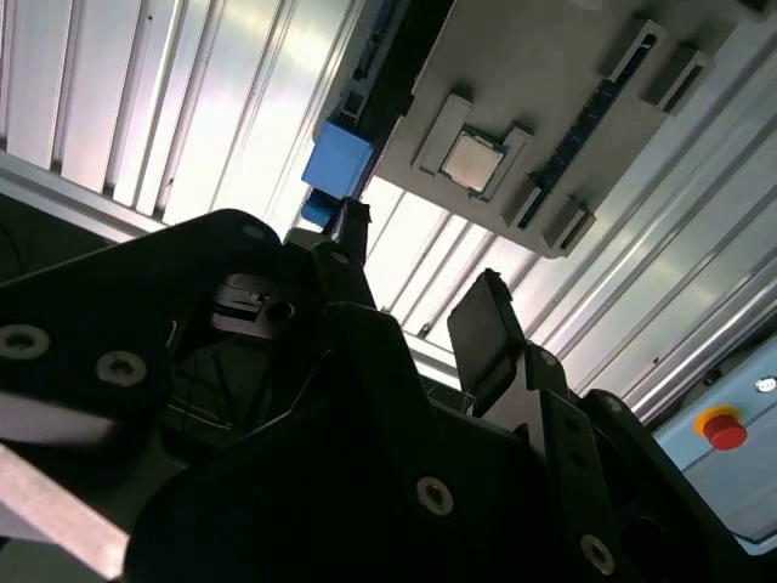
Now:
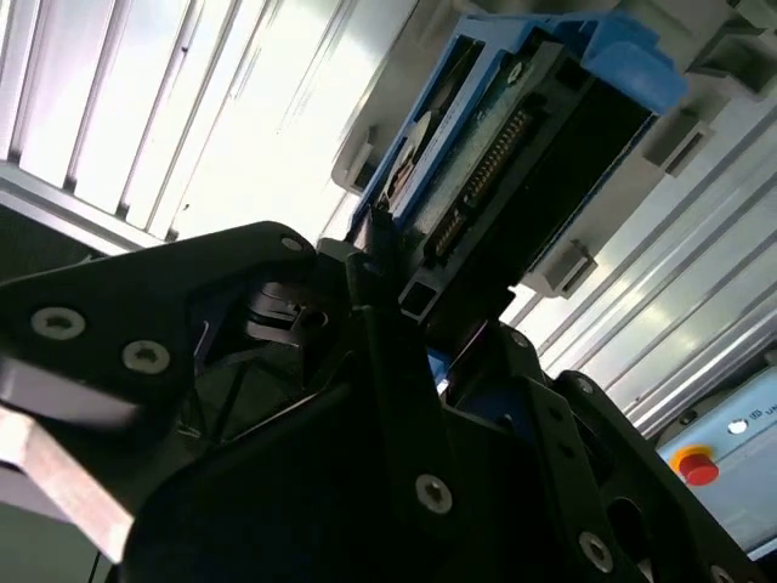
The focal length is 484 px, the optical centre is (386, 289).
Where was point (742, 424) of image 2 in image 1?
[771, 381]
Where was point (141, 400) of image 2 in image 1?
on the gripper
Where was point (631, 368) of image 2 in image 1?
[644, 329]
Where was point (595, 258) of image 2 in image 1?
[595, 212]
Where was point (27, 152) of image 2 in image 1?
[12, 136]
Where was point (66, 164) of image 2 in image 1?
[50, 146]
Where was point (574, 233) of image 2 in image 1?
[571, 187]
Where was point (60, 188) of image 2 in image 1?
[47, 170]
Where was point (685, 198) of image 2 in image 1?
[687, 137]
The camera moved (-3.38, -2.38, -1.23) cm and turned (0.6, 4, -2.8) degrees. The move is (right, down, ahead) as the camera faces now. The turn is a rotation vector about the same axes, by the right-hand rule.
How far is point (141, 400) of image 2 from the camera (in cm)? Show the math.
Same point in image 1: it moves with the camera, so can't triangulate
Depth ≈ 6.2 cm
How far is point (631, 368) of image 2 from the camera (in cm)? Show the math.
Same point in image 1: (644, 329)
Lens distortion: small
Without the rotation = (644, 329) rotated by (-0.6, -4, 2.8) degrees = (600, 344)
Disparity in x = 600 − 631 = -31 px
Pixels from centre = 600 − 386 = 214 px
Depth = (focal length × move right − pixels from centre × move ahead) / disparity = (484 × (-3.38) − 214 × (-1.23)) / (-31) = (-1635.92 − (-263.22)) / (-31) = -1372.7 / (-31) = 44.3 cm
